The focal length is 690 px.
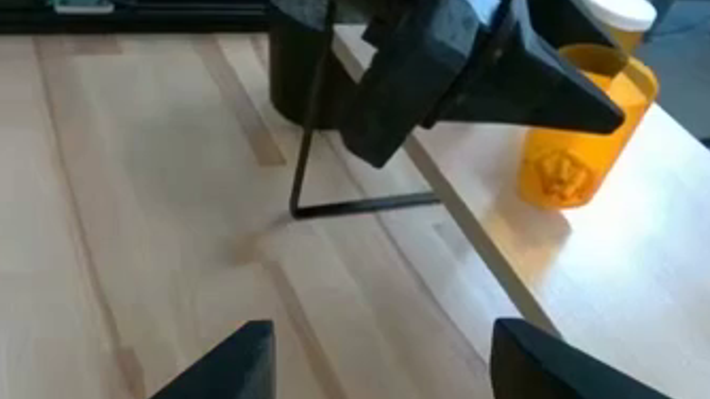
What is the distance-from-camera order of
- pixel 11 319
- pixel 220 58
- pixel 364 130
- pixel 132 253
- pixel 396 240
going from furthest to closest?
pixel 220 58, pixel 396 240, pixel 132 253, pixel 11 319, pixel 364 130

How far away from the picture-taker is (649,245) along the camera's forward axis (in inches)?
13.18

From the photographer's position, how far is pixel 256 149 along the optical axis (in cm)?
55.6

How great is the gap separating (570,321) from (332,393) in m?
0.168

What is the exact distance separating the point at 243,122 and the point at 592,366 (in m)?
0.514

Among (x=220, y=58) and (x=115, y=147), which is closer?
(x=115, y=147)

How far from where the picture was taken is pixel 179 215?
47.8 cm

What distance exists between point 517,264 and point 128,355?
0.223 m

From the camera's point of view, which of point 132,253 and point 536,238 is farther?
point 132,253

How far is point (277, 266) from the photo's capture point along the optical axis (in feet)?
1.522

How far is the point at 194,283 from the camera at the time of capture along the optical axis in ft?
1.426

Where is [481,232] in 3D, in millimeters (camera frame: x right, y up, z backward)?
(57, -15, -314)

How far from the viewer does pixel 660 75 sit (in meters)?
3.086

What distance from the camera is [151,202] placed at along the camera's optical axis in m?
0.481

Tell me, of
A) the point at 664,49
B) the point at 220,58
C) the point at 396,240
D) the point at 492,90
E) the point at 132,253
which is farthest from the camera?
the point at 664,49

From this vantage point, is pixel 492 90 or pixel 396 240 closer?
pixel 492 90

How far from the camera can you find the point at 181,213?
1.577 ft

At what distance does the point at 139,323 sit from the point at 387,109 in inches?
9.84

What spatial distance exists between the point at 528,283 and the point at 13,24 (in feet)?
1.665

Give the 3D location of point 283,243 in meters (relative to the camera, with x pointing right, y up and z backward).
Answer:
(-0.050, -0.031, -0.483)

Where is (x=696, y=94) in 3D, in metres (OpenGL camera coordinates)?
(1.470, 0.451, -3.048)

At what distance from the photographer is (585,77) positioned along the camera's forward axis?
0.269 m

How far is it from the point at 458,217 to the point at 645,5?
16.8cm
